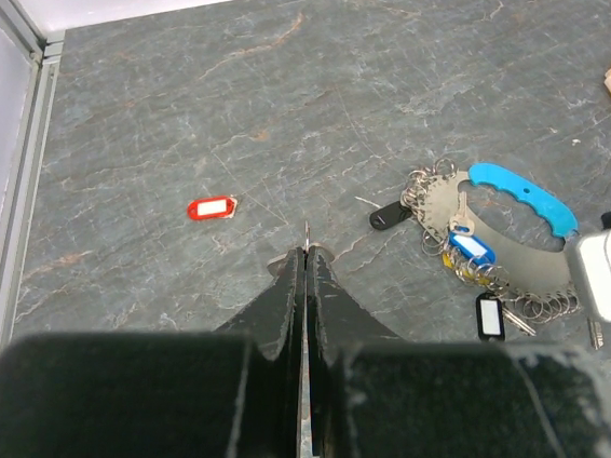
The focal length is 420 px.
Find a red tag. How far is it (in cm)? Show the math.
Location: (217, 206)
Endpoints: (187, 210), (235, 206)
Apparent size = √((235 - 187)² + (210 - 206)²) = 48 px
True size ≈ 5.2 cm
Depth = focal length × true size / apparent size = 420 × 5.2 / 48 = 45.5 cm
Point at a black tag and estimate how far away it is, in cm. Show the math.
Location: (393, 213)
Endpoints: (371, 225), (406, 207)
Apparent size = √((406 - 371)² + (225 - 207)²) = 39 px
True size ≈ 4.1 cm
Depth = focal length × true size / apparent size = 420 × 4.1 / 39 = 44.2 cm
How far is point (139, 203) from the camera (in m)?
0.455
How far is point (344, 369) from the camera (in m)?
0.037
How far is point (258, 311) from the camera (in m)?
0.090
